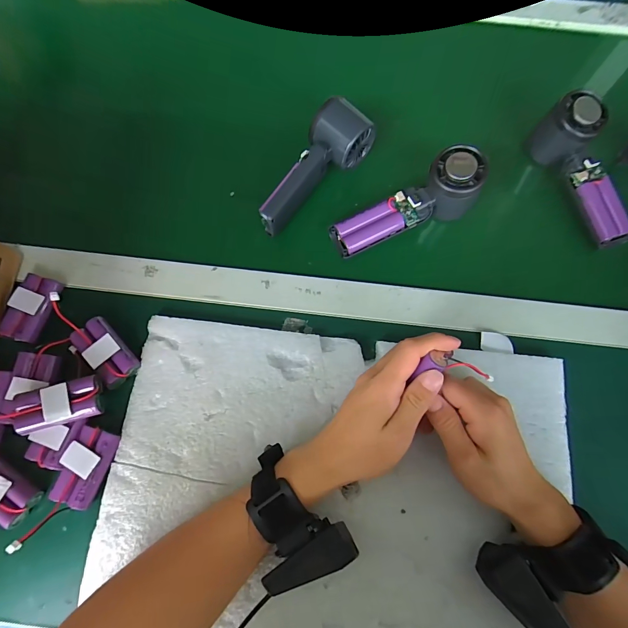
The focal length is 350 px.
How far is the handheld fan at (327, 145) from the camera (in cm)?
36.8
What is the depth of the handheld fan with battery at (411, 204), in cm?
36.7
